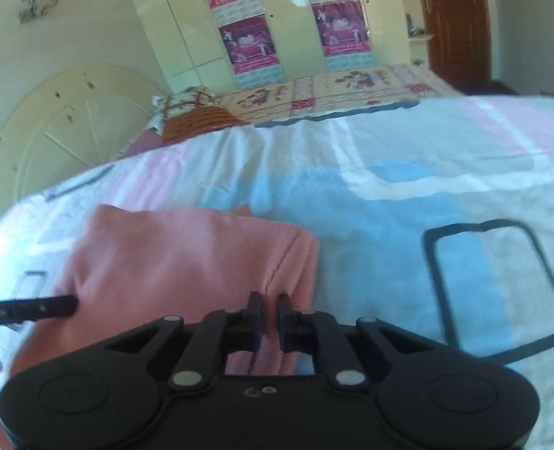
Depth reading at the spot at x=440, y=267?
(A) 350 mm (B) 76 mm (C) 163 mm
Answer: C
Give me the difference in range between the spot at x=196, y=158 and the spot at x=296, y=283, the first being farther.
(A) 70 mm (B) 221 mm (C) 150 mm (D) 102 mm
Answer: B
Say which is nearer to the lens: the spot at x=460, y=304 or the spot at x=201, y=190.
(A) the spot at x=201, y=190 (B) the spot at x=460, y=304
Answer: B
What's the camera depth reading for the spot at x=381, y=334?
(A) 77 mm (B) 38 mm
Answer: A
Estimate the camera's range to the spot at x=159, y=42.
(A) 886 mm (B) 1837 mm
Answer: B
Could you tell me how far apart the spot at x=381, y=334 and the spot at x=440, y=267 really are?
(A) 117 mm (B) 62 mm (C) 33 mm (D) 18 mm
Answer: A
